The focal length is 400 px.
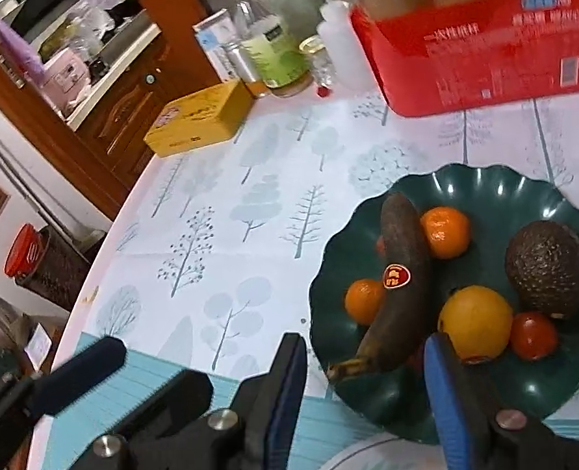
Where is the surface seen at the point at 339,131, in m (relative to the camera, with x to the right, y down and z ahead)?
(0.061, -0.131, 0.487)

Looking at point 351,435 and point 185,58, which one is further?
point 185,58

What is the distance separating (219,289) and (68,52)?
1363mm

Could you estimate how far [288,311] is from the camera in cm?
36.8

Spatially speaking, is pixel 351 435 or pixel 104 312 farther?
pixel 104 312

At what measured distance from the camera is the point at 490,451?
67 mm

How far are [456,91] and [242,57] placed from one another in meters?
0.348

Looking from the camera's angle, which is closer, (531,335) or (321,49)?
(531,335)

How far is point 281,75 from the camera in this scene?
563 millimetres

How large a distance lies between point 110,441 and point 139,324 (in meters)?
0.419

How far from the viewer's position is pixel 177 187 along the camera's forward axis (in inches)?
23.39

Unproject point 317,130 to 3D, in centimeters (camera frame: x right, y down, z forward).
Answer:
(3.4, -13.6, 50.8)

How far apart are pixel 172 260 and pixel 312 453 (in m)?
0.304

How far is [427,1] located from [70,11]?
204.1cm

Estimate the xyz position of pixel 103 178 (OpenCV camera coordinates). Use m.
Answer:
(-0.671, -0.199, 1.300)

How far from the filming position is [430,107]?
16.33 inches

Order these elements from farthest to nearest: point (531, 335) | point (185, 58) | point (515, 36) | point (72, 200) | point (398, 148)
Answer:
point (72, 200), point (185, 58), point (398, 148), point (515, 36), point (531, 335)

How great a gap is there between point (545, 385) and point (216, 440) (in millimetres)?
236

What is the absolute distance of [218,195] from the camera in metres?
0.528

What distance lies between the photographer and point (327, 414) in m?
0.293

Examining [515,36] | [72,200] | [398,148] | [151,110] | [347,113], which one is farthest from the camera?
[151,110]

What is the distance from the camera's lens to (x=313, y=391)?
310 mm

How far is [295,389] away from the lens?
105 millimetres
